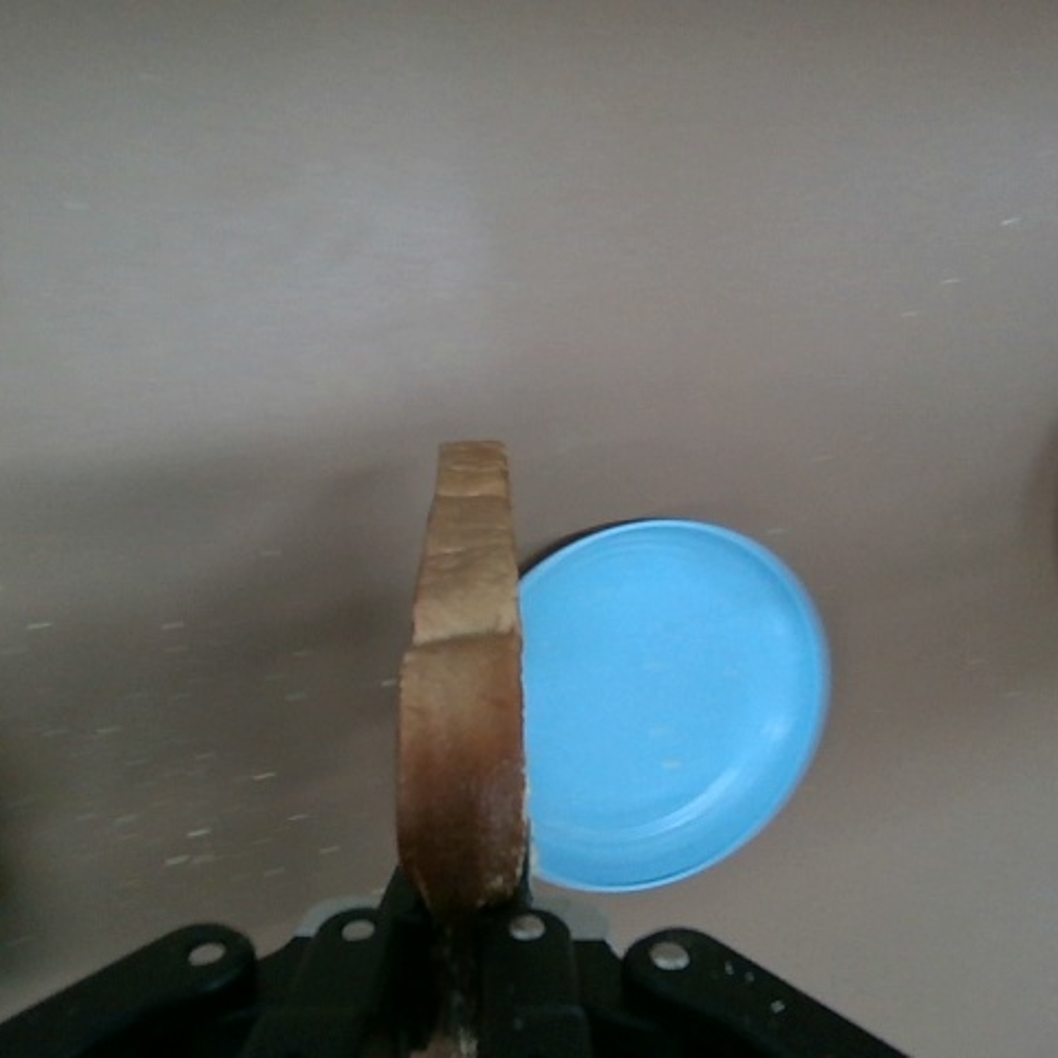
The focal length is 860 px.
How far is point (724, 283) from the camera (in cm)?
41.9
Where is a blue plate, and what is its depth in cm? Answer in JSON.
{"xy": [673, 638], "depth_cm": 44.6}
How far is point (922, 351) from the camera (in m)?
0.455
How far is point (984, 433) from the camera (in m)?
0.476
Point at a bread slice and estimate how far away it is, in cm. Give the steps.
Location: (461, 821)
Edges: (402, 679), (521, 679)
Span in pixels = 521 - 402 = 119 px
Actual span: about 1.8 cm
Depth = focal length * actual span / span in pixels = 860 * 1.8 / 119 = 13.0 cm
